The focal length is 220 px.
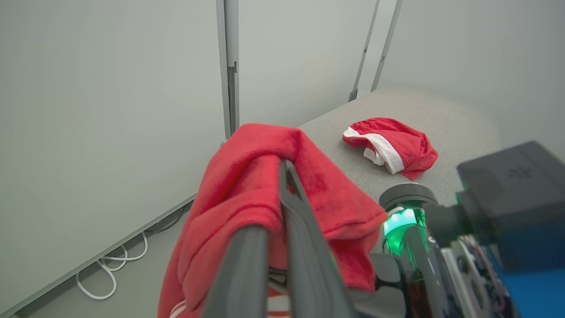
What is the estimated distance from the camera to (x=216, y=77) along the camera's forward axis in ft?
2.133

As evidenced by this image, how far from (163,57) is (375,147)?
1.761 ft

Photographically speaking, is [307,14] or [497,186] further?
[307,14]

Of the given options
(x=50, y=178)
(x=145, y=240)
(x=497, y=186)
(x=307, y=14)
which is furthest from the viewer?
(x=307, y=14)

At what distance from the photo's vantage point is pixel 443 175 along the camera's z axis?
47.9cm

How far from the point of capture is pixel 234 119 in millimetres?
786

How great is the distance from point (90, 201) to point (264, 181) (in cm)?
62.7

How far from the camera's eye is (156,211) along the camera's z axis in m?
0.670

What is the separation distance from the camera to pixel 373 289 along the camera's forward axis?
0.108m

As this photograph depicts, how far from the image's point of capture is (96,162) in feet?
1.584

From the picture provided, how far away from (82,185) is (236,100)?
19.15 inches

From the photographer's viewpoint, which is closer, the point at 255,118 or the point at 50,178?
the point at 50,178

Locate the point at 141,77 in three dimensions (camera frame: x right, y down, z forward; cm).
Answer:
(-32.5, -17.8, 49.0)

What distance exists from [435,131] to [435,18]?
0.841 m

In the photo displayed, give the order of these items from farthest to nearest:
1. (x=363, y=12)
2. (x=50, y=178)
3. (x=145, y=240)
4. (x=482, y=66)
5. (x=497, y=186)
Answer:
(x=363, y=12) > (x=482, y=66) > (x=145, y=240) > (x=50, y=178) > (x=497, y=186)

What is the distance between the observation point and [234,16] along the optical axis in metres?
0.612

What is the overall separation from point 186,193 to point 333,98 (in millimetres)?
1026

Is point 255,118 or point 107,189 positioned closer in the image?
point 107,189

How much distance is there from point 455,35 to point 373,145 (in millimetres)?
1076

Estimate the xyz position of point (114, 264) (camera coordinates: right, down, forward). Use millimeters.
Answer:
(-499, 333, 619)

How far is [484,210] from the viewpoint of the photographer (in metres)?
0.062

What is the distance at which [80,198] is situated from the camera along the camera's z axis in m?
0.482

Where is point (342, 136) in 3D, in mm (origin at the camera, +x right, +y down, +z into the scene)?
(171, -47, 601)
